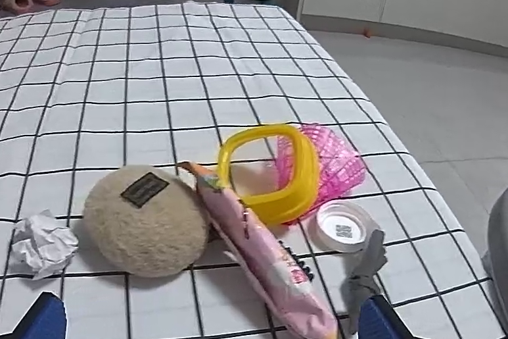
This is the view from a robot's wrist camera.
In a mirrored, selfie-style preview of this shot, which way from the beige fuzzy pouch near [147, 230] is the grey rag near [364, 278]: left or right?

Left

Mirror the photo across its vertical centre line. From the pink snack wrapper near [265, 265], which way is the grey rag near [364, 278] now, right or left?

Left

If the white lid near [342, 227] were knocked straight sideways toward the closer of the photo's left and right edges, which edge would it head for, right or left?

Right

